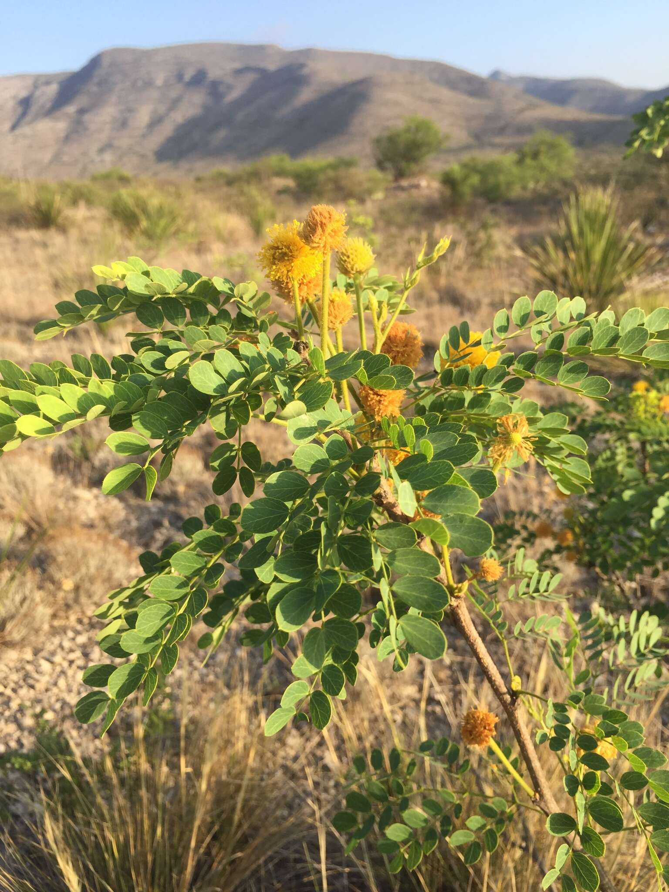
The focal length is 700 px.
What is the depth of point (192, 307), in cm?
23.0
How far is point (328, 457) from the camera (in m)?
0.213
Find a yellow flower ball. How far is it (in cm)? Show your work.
Pixel: (288, 256)
Edge pixels: (268, 229), (309, 278)
Apparent size = √((309 - 268)² + (278 - 229)²) = 64 px
Actual size ≈ 2.0 cm
Depth = focal length · actual size / apparent size = 700 · 2.0 / 64 = 21.9 cm
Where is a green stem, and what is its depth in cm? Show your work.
Pixel: (325, 303)
Edge pixels: (326, 251), (326, 358)
Apparent size = 358 - 251 = 107 px
Actual size ≈ 3.4 cm
Depth = focal length · actual size / apparent size = 700 · 3.4 / 107 = 22.2 cm
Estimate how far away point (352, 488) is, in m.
0.212
